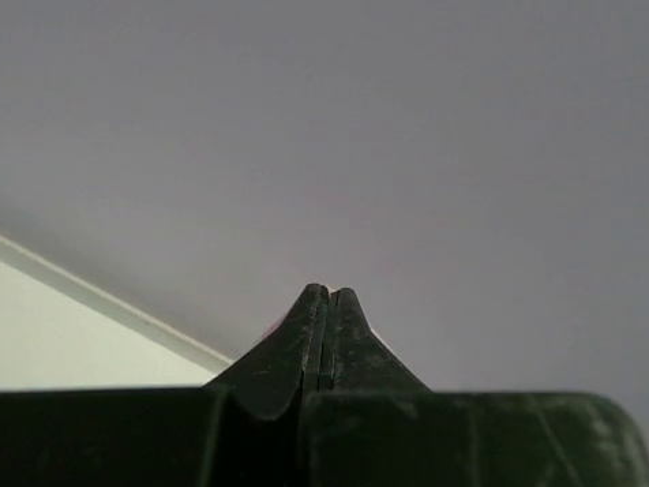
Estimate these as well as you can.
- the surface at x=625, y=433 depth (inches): 1.3
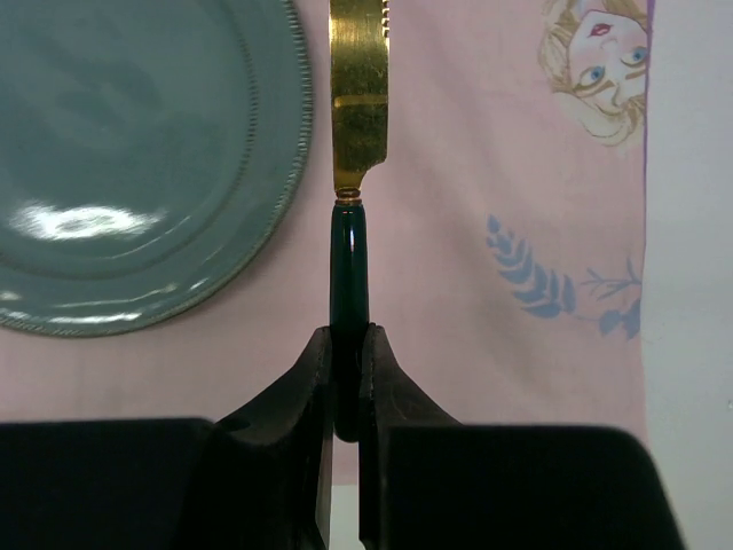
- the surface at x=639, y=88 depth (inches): 9.1
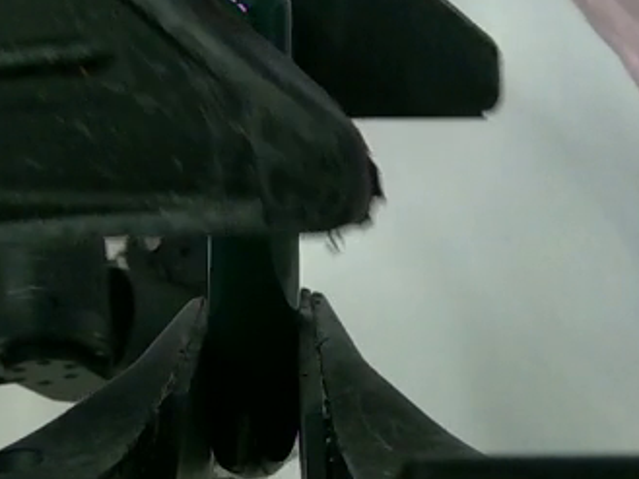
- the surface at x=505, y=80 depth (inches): 13.4
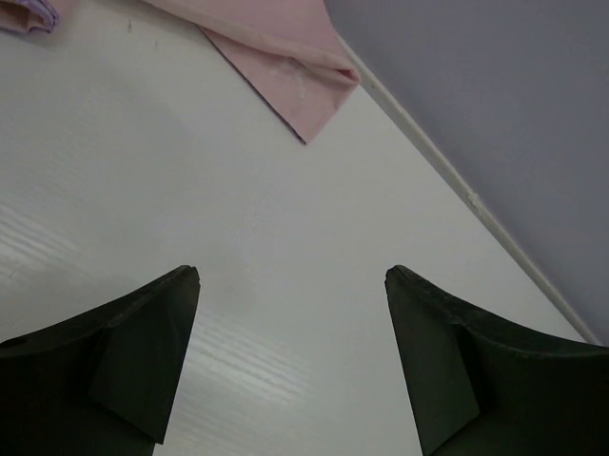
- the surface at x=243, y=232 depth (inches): 11.3
